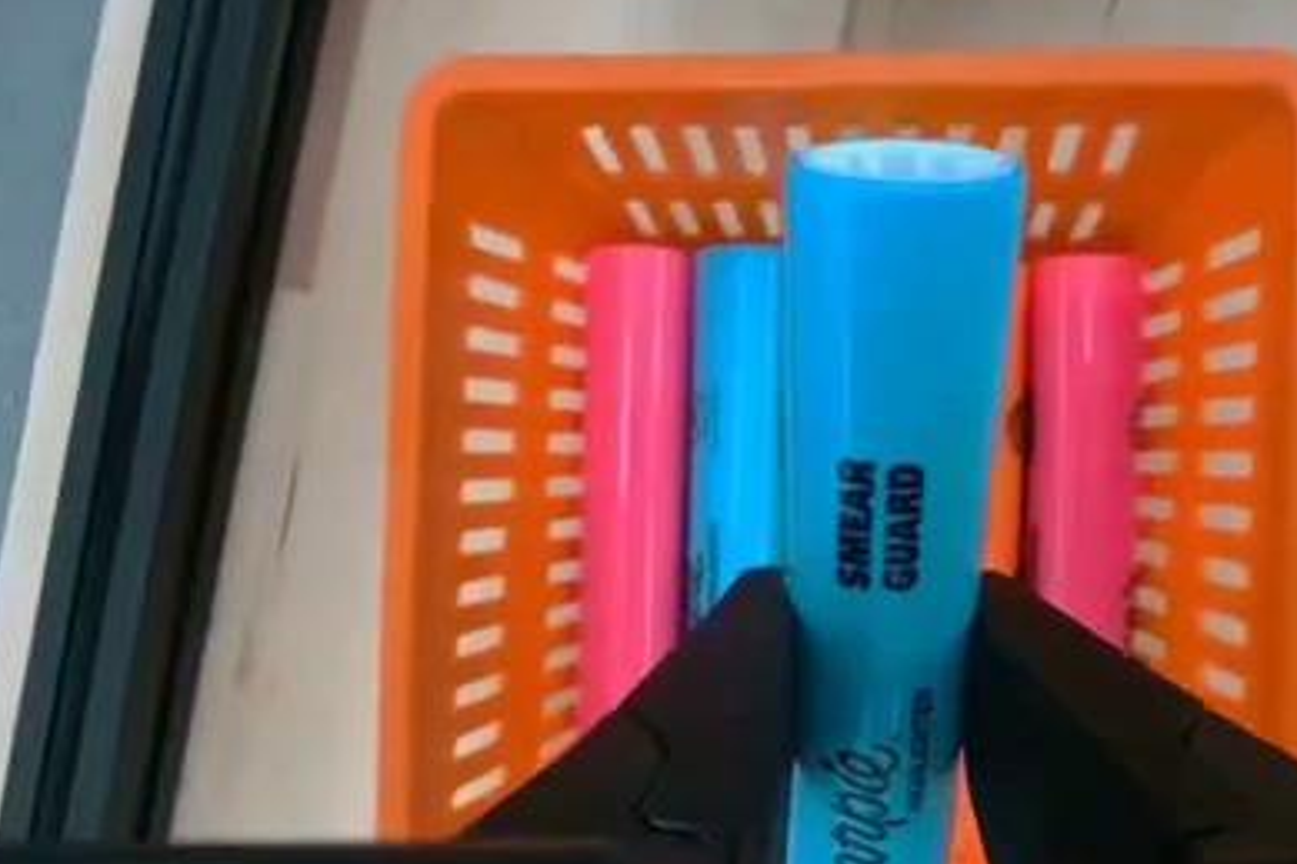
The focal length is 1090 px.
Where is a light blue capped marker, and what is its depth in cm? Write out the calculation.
Location: (885, 465)
Endpoints: (787, 581), (977, 590)
Size in pixels = sqrt((977 - 787)**2 + (590 - 581)**2) = 190 px
True size ~ 1.6 cm
Depth = focal length * true size / size in pixels = 1090 * 1.6 / 190 = 9.2 cm
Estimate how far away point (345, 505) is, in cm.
19.6
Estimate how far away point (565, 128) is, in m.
0.142
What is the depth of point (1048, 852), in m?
0.078
